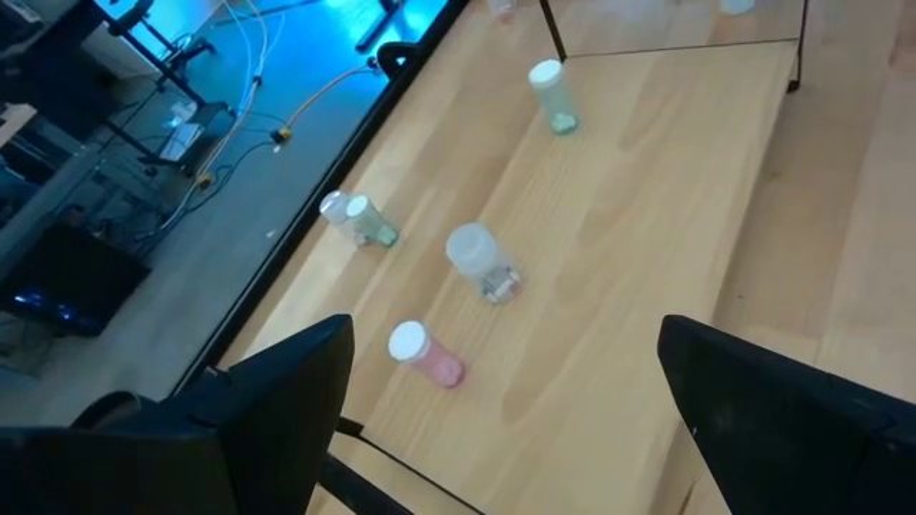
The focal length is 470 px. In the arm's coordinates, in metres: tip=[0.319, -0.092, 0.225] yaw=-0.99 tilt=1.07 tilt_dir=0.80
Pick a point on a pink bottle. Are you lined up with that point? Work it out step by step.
Pink bottle: pixel (415, 349)
Going straight down, the gripper lands at: (614, 504)
Offset right in the picture ≈ -0.095 m
Offset up in the picture ≈ 0.083 m
Picture right, in the arm's axes = (cos(yaw), sin(yaw)) = (cos(-0.99), sin(-0.99)) = (0.549, -0.836)
Picture up, in the arm's axes = (-sin(yaw), cos(yaw)) = (0.836, 0.549)
Move = offset right * picture right + offset up * picture up = -0.095 * (0.549, -0.836) + 0.083 * (0.836, 0.549) = (0.017, 0.125) m
Target = tip + move = (0.319, -0.092) + (0.017, 0.125) = (0.336, 0.033) m
Distance to move = sqrt(0.017^2 + 0.125^2) = 0.126 m
Lined up (within 0.02 m)? 0.126 >= 0.02, so no
